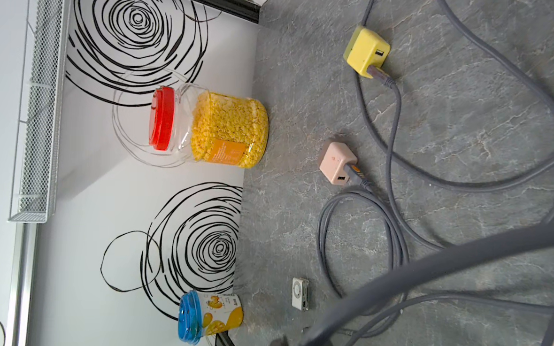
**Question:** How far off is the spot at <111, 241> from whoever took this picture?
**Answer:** 683 mm

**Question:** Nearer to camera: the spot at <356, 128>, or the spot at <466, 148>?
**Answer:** the spot at <466, 148>

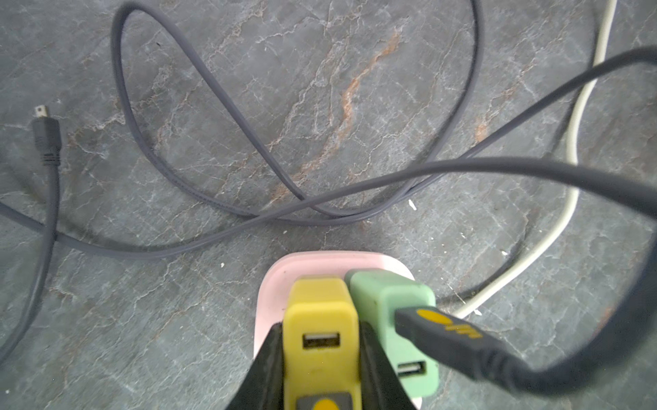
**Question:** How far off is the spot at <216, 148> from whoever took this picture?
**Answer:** 165 mm

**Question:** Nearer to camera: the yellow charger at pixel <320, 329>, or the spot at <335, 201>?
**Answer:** the yellow charger at pixel <320, 329>

